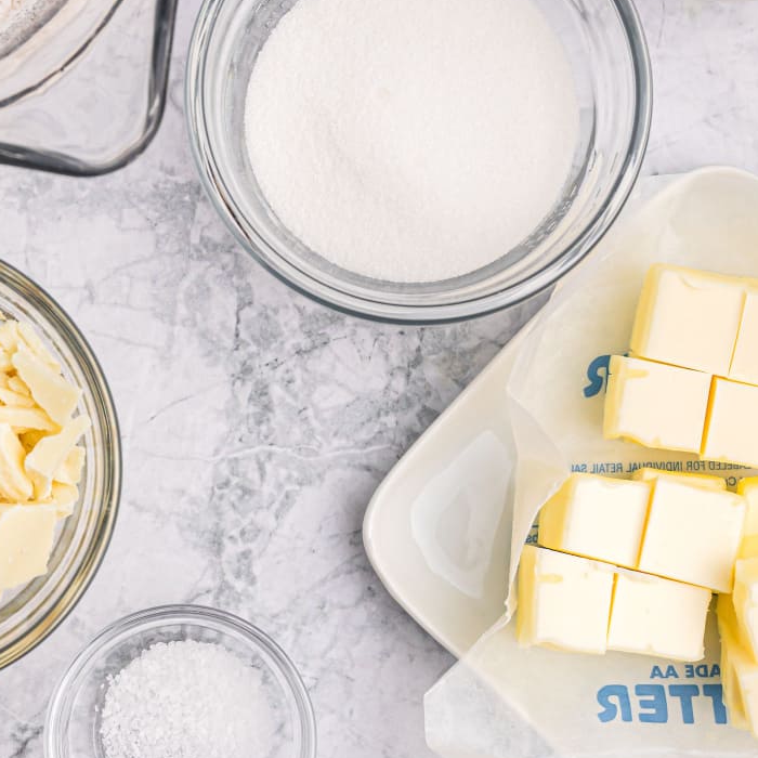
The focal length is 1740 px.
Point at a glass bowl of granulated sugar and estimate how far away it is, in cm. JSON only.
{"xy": [420, 92], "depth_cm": 42.0}
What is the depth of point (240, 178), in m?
0.433
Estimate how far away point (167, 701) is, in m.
0.437
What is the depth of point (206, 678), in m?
0.437
